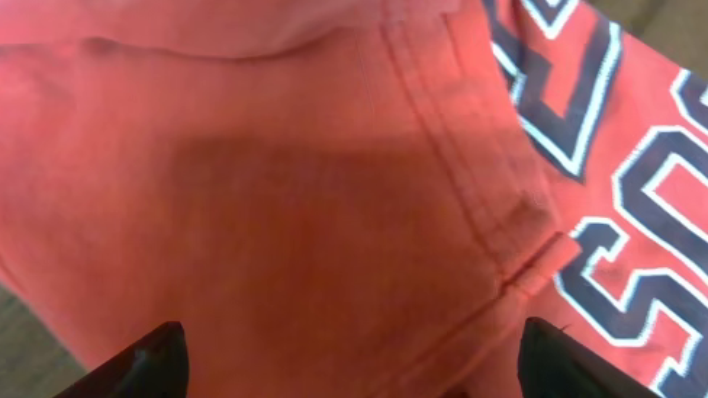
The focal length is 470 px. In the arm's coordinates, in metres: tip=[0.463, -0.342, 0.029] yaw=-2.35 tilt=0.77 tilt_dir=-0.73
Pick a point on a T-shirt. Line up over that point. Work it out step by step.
T-shirt: at (311, 140)
Going straight down, the gripper lands at: (353, 358)
Offset right in the image ~ -0.012 m
Offset up in the image ~ 0.056 m
Image right, in the arm's axes = (cos(yaw), sin(yaw)) = (cos(-2.35), sin(-2.35)) = (-0.703, -0.711)
Image up, in the arm's axes = (-sin(yaw), cos(yaw)) = (0.711, -0.703)
Move = offset right * image right + offset up * image up = -0.012 * (-0.703, -0.711) + 0.056 * (0.711, -0.703) = (0.048, -0.031) m
Target = tip + move = (0.463, -0.342) + (0.048, -0.031) = (0.511, -0.373) m
Length of the move = sqrt(0.048**2 + (-0.031)**2) = 0.057 m
Lined up before the move (within 0.02 m)? 0.057 >= 0.02, so no
